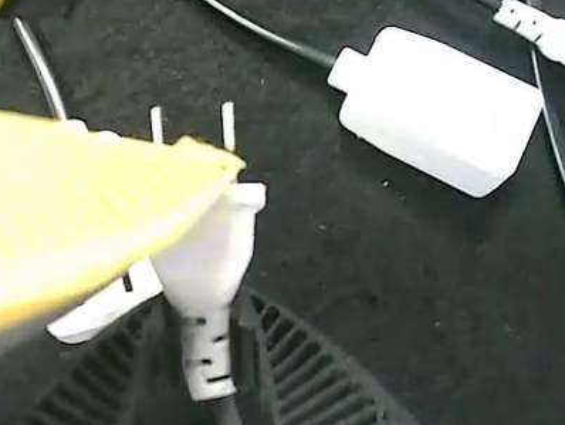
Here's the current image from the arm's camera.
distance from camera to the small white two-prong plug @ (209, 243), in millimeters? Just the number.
116
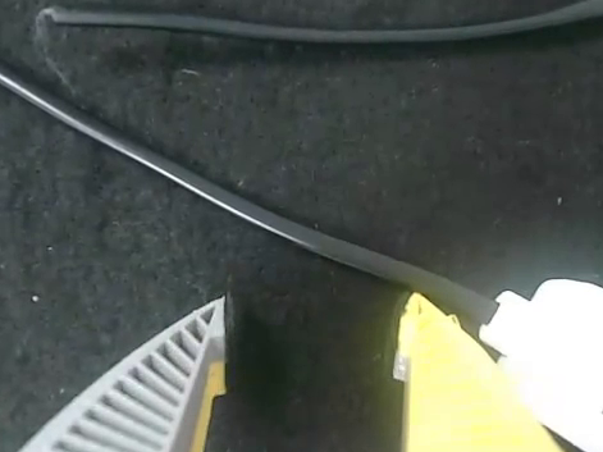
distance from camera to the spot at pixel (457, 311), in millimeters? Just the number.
124
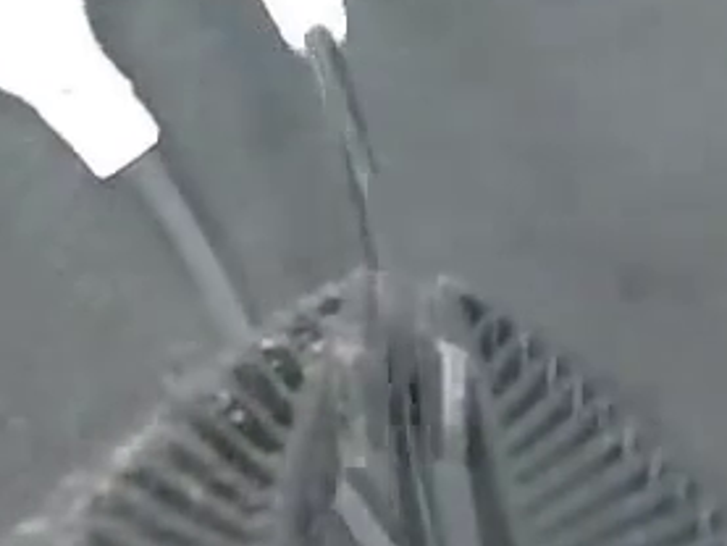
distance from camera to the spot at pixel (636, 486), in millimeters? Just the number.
99
